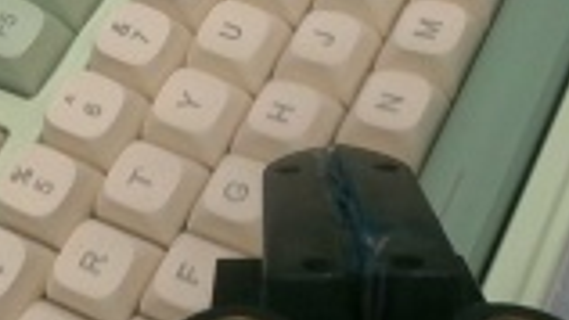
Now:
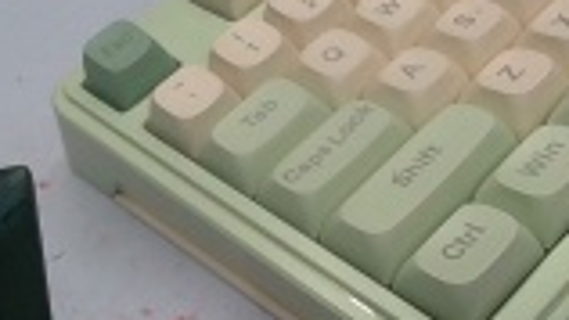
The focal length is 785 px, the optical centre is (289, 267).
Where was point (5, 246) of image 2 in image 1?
on the gripper
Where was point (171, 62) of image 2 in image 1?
out of view
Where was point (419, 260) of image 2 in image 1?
out of view
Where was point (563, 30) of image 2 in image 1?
out of view
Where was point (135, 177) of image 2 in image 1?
out of view
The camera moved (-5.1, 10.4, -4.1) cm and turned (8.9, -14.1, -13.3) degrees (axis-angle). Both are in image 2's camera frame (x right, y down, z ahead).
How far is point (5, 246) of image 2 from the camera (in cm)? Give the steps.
Match in image 1: it moves with the camera, so can't triangulate
Depth by eye: about 9.4 cm
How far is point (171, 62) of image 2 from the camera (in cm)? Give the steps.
Match in image 1: out of view, so can't triangulate
Depth by eye: about 19.3 cm
